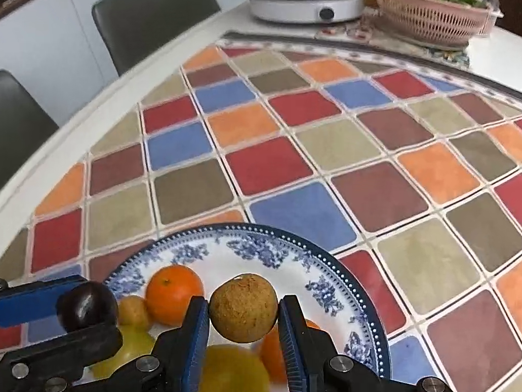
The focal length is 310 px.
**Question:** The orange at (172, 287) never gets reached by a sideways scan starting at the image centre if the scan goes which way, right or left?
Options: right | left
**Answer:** right

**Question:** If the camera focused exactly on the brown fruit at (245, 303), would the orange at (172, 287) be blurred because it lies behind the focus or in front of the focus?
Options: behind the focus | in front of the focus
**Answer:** behind the focus

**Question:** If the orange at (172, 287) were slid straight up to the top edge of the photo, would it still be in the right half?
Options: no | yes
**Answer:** no

